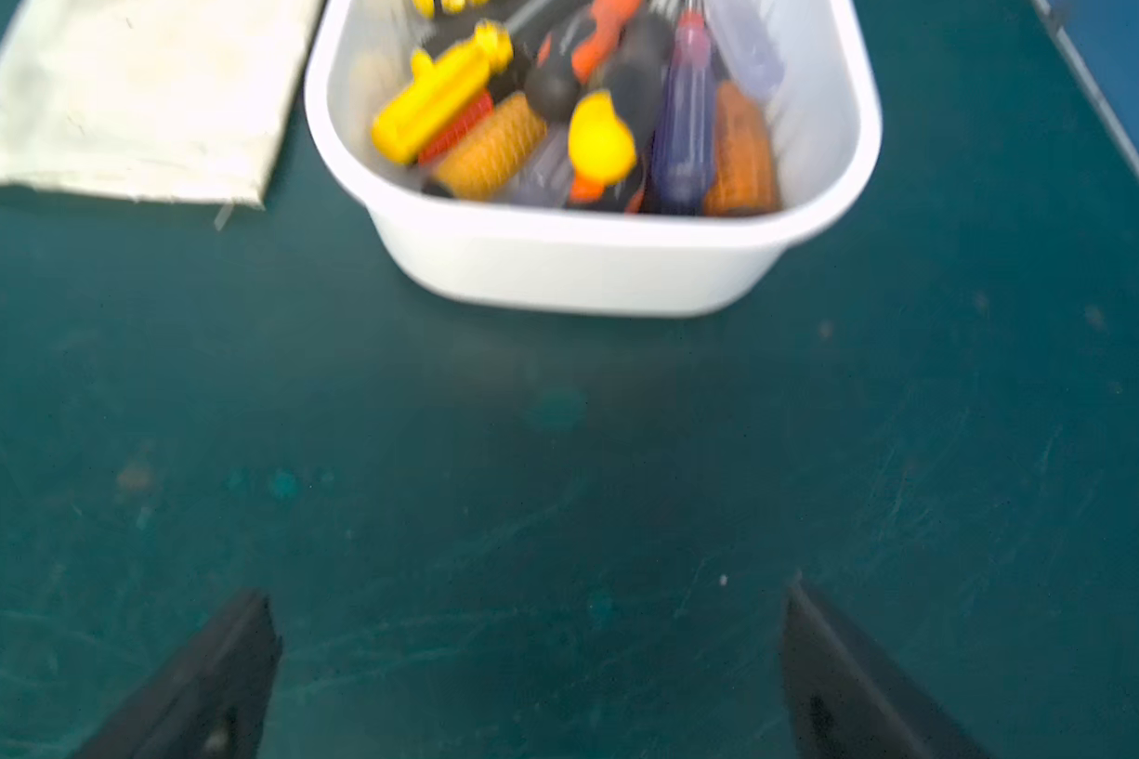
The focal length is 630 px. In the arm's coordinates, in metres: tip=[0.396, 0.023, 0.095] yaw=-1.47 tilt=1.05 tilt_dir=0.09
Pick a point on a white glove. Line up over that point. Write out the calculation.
White glove: at (163, 26)
Spot straight below the gripper: (521, 693)
Error right in the image ≈ -0.161 m
Error up in the image ≈ 0.234 m
Image right, in the arm's axes = (cos(yaw), sin(yaw)) = (cos(-1.47), sin(-1.47)) = (0.101, -0.995)
Image up, in the arm's axes = (-sin(yaw), cos(yaw)) = (0.995, 0.101)
Move = error right × image right + error up × image up = -0.161 × (0.101, -0.995) + 0.234 × (0.995, 0.101) = (0.217, 0.184) m
Goal = tip + move = (0.396, 0.023) + (0.217, 0.184) = (0.613, 0.207) m
Length of the move = √(0.217² + 0.184²) = 0.285 m
Lined up before the move (within 0.02 m)? 0.285 ≥ 0.02, so no
